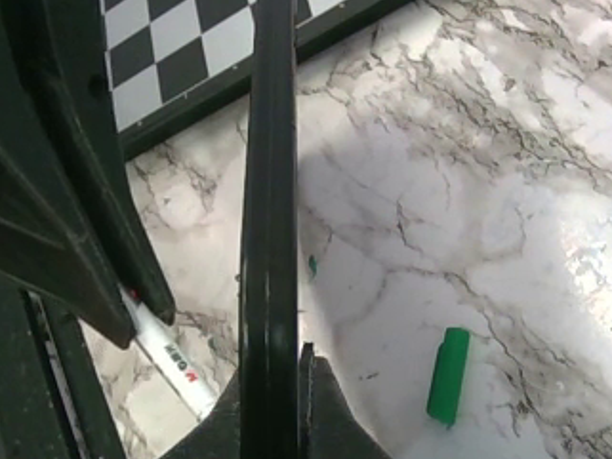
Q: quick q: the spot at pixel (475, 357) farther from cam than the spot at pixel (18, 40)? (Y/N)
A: Y
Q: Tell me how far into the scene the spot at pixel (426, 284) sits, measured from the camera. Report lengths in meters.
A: 0.349m
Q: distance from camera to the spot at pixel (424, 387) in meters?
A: 0.329m
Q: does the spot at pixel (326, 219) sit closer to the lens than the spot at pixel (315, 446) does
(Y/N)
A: N
